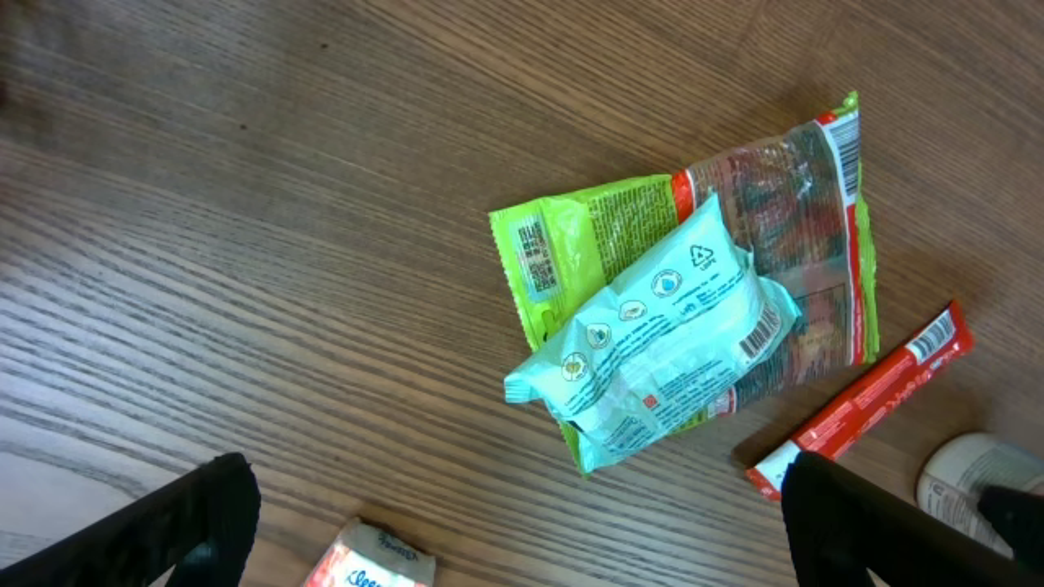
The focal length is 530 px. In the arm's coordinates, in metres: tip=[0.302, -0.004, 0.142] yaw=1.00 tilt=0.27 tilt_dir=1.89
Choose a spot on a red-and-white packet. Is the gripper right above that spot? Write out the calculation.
Red-and-white packet: at (868, 400)
Where the gripper would land: (464, 284)
Offset right in the image ≈ 0.221 m
Offset up in the image ≈ -0.070 m
Image right, in the arm's axes = (cos(yaw), sin(yaw)) = (cos(1.00), sin(1.00)) = (0.540, 0.841)
Image up, in the arm's axes = (-sin(yaw), cos(yaw)) = (-0.841, 0.540)
Move = offset right × image right + offset up × image up = 0.221 × (0.540, 0.841) + (-0.070) × (-0.841, 0.540) = (0.178, 0.148) m
New position = tip + move = (0.302, -0.004) + (0.178, 0.148) = (0.480, 0.144) m
Length of the move = √(0.178² + 0.148²) = 0.231 m
Lined up (within 0.02 m)? 0.231 ≥ 0.02, so no
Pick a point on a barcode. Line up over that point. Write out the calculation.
Barcode: at (937, 335)
Where the gripper would land: (464, 284)
Offset right in the image ≈ 0.263 m
Offset up in the image ≈ -0.036 m
Image right, in the arm's axes = (cos(yaw), sin(yaw)) = (cos(1.00), sin(1.00)) = (0.540, 0.841)
Image up, in the arm's axes = (-sin(yaw), cos(yaw)) = (-0.841, 0.540)
Move = offset right × image right + offset up × image up = 0.263 × (0.540, 0.841) + (-0.036) × (-0.841, 0.540) = (0.172, 0.202) m
New position = tip + move = (0.302, -0.004) + (0.172, 0.202) = (0.474, 0.198) m
Length of the move = √(0.172² + 0.202²) = 0.265 m
Lined up already (within 0.02 m)? 0.265 ≥ 0.02, so no
